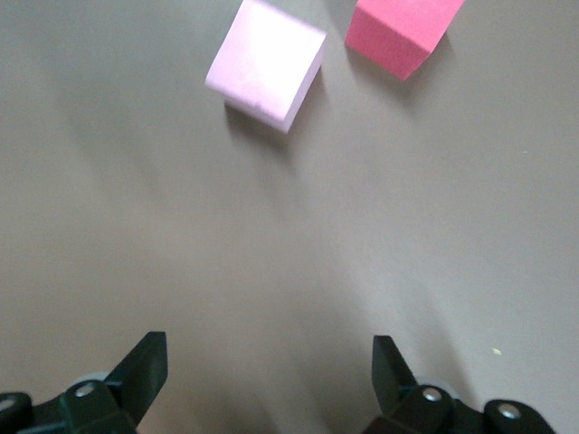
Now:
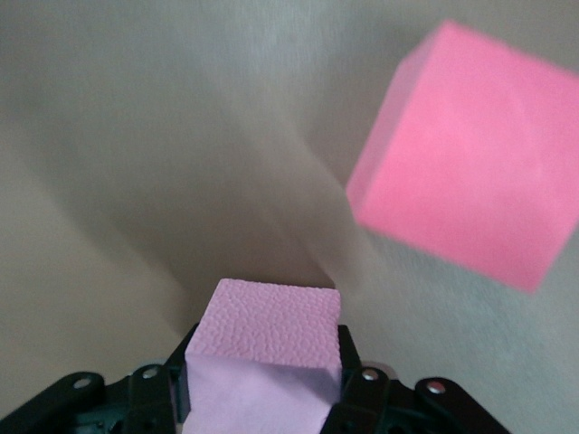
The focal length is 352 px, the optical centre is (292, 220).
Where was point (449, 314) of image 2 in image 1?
[394, 129]
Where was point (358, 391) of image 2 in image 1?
on the gripper
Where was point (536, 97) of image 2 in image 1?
out of view
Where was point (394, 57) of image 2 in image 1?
out of view
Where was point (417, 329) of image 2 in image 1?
[374, 137]
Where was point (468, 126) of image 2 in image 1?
out of view
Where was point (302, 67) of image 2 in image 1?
out of view
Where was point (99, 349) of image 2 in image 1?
[160, 131]
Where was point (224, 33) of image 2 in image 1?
out of view
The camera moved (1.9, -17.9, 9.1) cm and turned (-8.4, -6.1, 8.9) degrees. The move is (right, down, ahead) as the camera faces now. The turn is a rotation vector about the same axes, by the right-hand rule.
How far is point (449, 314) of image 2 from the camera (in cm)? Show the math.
In image 1: (394, 129)
Lens distortion: small
Corrected for the turn = (394, 129) rotated by (8.4, 6.1, -8.9) degrees = (422, 47)
Disparity in y = 47 - 314 = -267 px
Pixels from centre = 47 - 220 = -173 px
Depth = (focal length * move down - pixels from centre * move ahead) / disparity = (352 * (-17.9) - (-173) * 9.1) / (-267) = (-6300.8 - (-1574.3)) / (-267) = -4726.5 / (-267) = 17.7 cm
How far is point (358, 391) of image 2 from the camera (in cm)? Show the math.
In image 1: it moves with the camera, so can't triangulate
Estimated depth ≈ 10.6 cm
